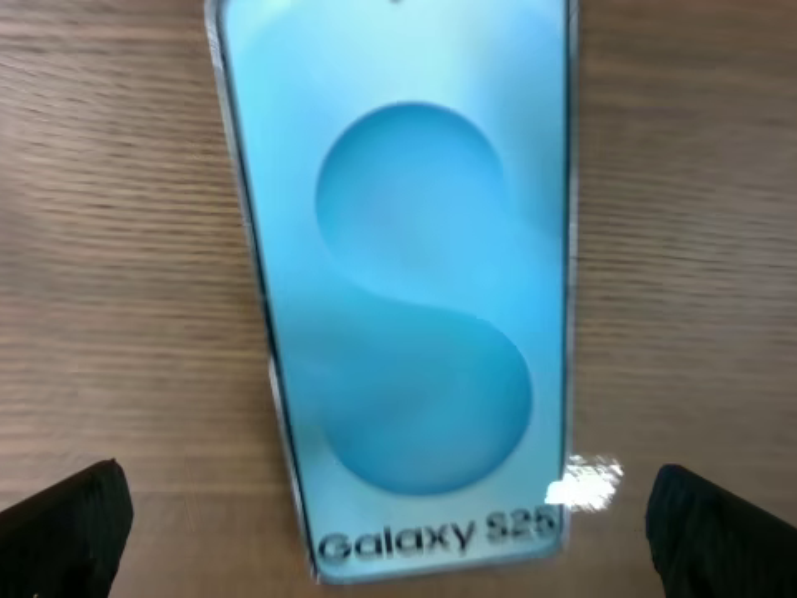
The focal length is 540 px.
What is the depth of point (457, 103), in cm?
10.9
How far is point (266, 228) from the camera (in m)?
0.114
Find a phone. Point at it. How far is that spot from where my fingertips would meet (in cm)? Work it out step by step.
Where the fingertips would meet: at (392, 491), depth ≈ 9.5 cm
Phone: at (394, 98), depth ≈ 10.7 cm
Ahead = object depth - fingertip depth = 10.7 - 9.5 = 1.2 cm
Right of the fingertips ≈ 0.0 cm
Down from the fingertips ≈ -7.4 cm
Straight-line distance = sqrt(ahead^2 + right^2 + down^2) = sqrt(1.2^2 + 0.0^2 + (-7.4)^2) = 7.5 cm
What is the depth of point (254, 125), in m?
0.107
